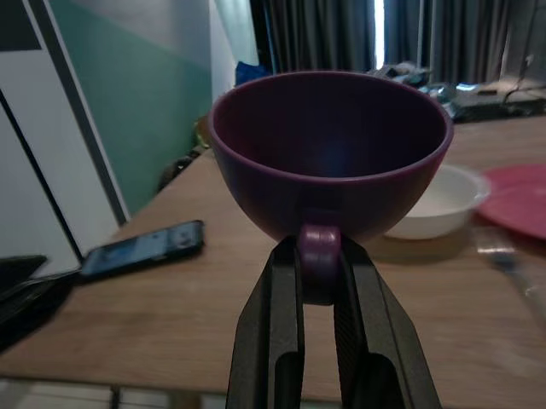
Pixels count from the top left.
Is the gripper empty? No, it is holding a purple cup.
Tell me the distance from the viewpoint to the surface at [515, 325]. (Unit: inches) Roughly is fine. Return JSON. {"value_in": 10}
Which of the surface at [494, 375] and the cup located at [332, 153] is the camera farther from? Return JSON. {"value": "surface at [494, 375]"}
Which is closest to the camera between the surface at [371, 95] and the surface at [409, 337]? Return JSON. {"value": "surface at [409, 337]"}
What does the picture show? A gripper holding a purple cup over a wooden table with a white bowl, a pink plate and a fork.
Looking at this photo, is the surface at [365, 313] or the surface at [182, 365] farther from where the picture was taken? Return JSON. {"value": "surface at [182, 365]"}
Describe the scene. A dark gripper holds a purple cup by its stem above a wooden table. On the table are a phone-like device on the left, and a white bowl, a pink plate and a fork on the right. Behind it are a green and white wall and dark curtains.
